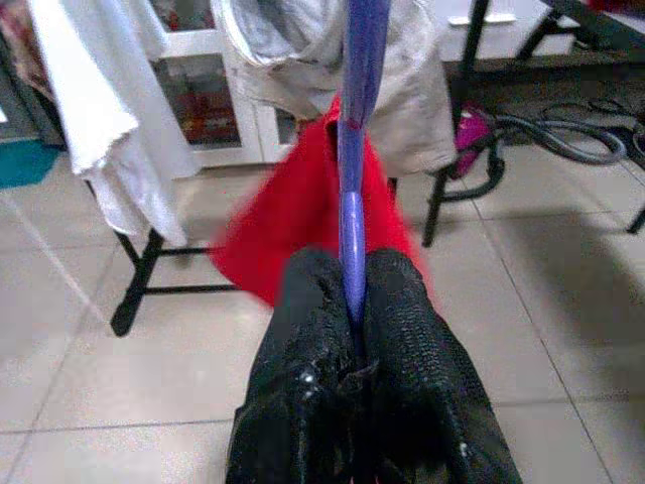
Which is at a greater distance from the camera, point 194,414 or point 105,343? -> Point 105,343
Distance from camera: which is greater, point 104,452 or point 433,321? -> Point 104,452
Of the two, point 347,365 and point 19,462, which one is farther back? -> Point 19,462
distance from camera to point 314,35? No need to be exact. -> 67 centimeters
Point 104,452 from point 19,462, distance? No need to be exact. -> 16 centimeters
